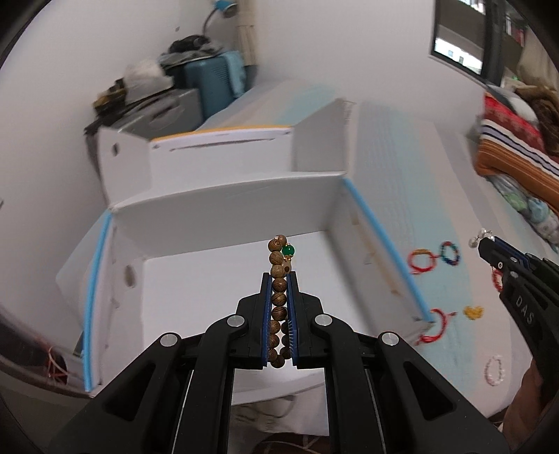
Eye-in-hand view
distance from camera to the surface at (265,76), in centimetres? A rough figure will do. It's 105 centimetres away.
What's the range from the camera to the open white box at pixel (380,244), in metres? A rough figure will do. Around 0.23 metres.
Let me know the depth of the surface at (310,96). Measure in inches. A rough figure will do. Maybe 36 inches.
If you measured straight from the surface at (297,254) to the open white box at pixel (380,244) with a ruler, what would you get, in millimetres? Somewhere around 145 millimetres.
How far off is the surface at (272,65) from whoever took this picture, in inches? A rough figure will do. Roughly 39 inches from the viewpoint.
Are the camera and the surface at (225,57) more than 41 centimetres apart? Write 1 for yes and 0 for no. 1
